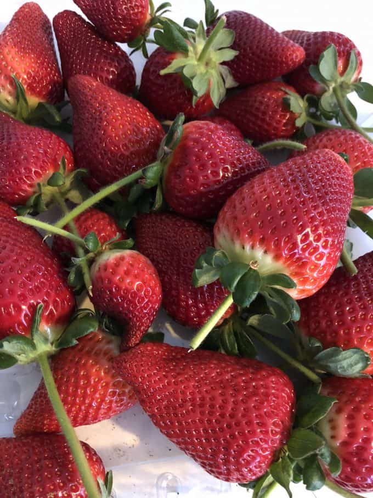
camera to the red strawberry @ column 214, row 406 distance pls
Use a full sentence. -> The camera sees the red strawberry @ column 214, row 406 at a depth of 19.3 cm.
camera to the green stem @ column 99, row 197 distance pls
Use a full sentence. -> The camera sees the green stem @ column 99, row 197 at a depth of 21.2 cm.
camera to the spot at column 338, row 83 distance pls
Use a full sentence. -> The camera sees the spot at column 338, row 83 at a depth of 25.3 cm.
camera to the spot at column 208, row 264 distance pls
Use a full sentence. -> The camera sees the spot at column 208, row 264 at a depth of 19.5 cm.
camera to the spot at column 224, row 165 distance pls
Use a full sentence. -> The camera sees the spot at column 224, row 165 at a depth of 21.2 cm.
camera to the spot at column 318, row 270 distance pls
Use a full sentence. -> The camera sees the spot at column 318, row 270 at a depth of 19.6 cm.
